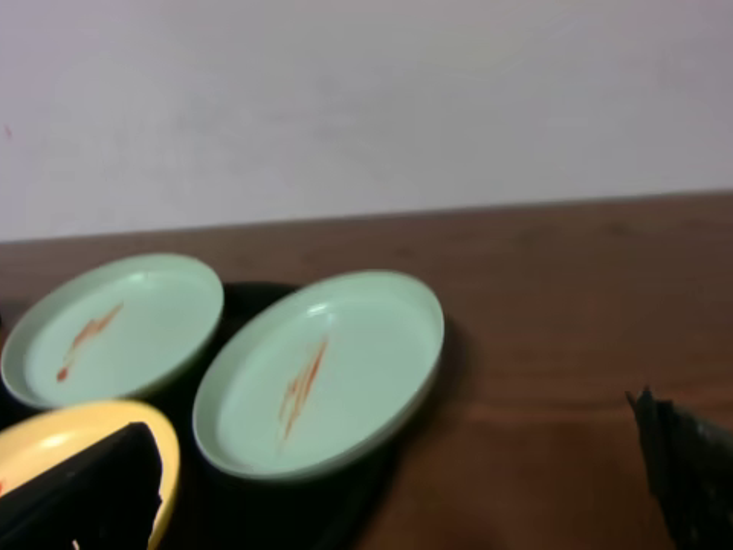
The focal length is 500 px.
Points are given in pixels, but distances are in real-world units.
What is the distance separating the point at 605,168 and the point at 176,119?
20.51 inches

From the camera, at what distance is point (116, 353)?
432 mm

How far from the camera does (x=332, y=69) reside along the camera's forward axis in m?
0.554

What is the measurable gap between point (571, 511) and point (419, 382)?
0.348 ft

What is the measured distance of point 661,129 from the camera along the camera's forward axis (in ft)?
1.668

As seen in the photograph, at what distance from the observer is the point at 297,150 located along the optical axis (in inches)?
24.21

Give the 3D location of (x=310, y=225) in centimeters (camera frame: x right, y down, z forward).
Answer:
(-7.1, -6.4, 64.1)

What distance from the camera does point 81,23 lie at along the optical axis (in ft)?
1.959

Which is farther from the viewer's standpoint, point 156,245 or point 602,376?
point 156,245

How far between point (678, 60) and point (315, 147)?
1.312 ft

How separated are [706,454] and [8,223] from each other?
0.960 m

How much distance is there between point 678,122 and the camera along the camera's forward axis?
0.501 meters

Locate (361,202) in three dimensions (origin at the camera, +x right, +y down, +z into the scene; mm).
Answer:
(-6, -92, 632)

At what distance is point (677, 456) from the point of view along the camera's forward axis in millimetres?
84

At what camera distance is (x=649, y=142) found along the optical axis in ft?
1.699

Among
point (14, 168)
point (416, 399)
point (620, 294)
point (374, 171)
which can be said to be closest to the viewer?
point (416, 399)

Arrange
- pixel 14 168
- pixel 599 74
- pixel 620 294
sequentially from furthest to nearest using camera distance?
pixel 14 168
pixel 599 74
pixel 620 294

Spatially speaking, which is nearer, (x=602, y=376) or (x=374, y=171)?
(x=602, y=376)

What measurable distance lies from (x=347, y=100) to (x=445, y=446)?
41.0cm

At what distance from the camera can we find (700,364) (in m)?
0.321

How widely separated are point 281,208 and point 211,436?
1.278 feet

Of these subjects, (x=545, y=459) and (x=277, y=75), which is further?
(x=277, y=75)

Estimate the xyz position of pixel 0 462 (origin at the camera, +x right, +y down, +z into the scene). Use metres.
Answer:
(-0.249, 0.128, 0.347)
